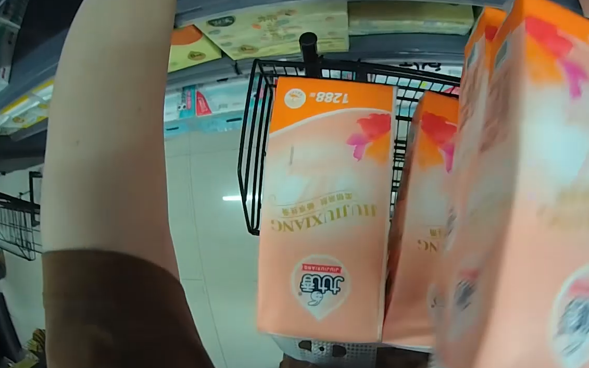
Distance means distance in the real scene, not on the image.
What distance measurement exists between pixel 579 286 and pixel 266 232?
1.035 feet

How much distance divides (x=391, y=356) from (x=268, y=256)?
0.22 m

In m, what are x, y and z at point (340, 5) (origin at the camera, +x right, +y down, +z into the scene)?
(0.063, -0.317, 0.502)

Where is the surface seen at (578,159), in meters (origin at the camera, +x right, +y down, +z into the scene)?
(0.181, -0.019, 0.146)

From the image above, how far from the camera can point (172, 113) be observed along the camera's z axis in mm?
1294

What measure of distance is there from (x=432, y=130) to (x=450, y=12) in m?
0.45

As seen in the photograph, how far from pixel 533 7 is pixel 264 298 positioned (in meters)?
0.41

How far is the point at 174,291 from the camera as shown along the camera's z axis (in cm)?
14.8

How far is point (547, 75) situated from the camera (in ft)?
0.53

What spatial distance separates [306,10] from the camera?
51.9 cm

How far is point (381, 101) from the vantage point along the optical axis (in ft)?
1.25

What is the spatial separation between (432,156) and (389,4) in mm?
448

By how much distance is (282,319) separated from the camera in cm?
36.1

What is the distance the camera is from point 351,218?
14.05 inches

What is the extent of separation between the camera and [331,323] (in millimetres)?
348

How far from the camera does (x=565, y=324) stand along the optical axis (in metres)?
0.13

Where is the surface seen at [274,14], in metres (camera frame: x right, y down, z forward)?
(-0.053, -0.305, 0.527)
